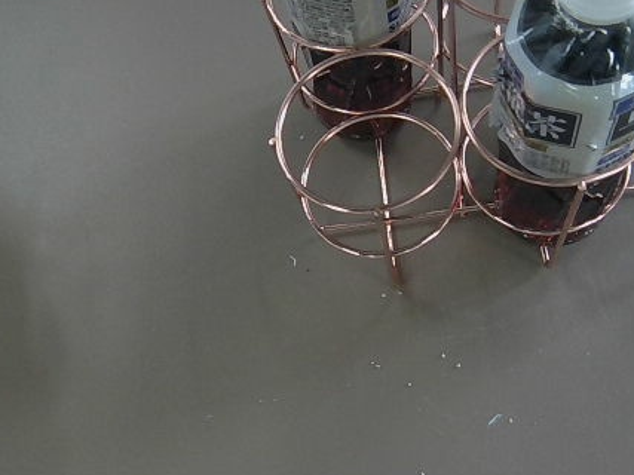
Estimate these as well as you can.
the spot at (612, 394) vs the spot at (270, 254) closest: The spot at (612, 394).
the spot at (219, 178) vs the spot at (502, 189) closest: The spot at (502, 189).
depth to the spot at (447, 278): 0.405 m.
